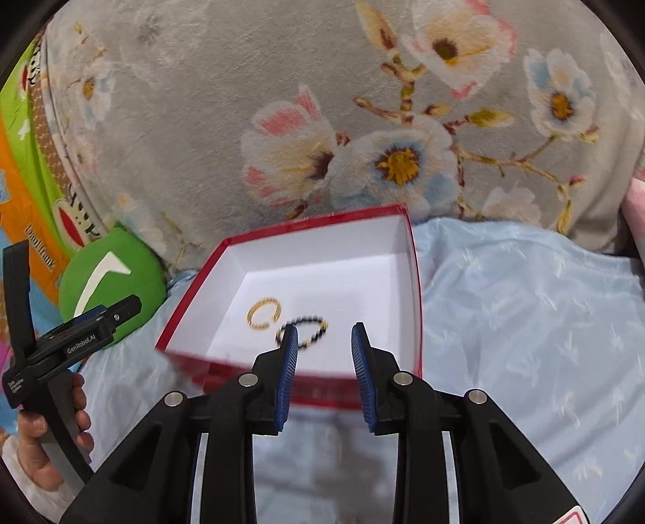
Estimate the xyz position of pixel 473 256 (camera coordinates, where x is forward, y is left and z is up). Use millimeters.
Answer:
(313, -214, 20)

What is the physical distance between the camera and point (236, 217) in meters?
0.469

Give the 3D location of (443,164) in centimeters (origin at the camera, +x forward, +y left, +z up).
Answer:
(32.7, -18.3, 16.3)

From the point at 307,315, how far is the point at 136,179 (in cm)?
45.6

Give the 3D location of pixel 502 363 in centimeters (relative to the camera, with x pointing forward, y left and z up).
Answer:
(21.9, -20.5, -10.6)

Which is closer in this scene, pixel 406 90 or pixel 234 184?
pixel 406 90

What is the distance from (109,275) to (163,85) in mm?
456

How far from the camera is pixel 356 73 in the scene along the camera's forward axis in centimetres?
24.9

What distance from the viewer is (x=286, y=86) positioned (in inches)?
10.63

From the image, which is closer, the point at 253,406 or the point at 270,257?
the point at 253,406

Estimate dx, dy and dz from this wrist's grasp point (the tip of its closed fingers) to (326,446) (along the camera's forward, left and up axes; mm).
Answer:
(79, -2, -141)

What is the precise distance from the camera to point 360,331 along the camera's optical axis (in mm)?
112

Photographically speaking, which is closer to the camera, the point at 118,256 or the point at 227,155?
the point at 227,155

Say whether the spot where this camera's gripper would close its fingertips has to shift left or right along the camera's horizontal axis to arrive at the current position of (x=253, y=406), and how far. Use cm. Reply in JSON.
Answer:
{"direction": "left", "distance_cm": 2.3}

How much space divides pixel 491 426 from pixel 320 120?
36.9cm

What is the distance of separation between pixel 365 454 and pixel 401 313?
7.10 inches

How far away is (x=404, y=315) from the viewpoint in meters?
0.305

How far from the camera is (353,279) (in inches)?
15.04

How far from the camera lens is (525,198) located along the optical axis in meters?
0.316

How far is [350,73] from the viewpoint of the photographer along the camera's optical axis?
0.820 feet

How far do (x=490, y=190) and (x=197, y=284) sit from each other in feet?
1.666

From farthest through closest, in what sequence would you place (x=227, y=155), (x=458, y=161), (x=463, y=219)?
1. (x=463, y=219)
2. (x=227, y=155)
3. (x=458, y=161)

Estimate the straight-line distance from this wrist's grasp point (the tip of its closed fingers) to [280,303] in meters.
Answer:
0.273

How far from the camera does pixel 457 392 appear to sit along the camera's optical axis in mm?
216

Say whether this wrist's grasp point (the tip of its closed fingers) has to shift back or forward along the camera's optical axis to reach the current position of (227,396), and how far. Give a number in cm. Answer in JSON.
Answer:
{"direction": "back", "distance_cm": 6.1}

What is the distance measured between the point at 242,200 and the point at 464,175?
388 mm

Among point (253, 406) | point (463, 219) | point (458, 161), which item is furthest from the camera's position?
point (463, 219)
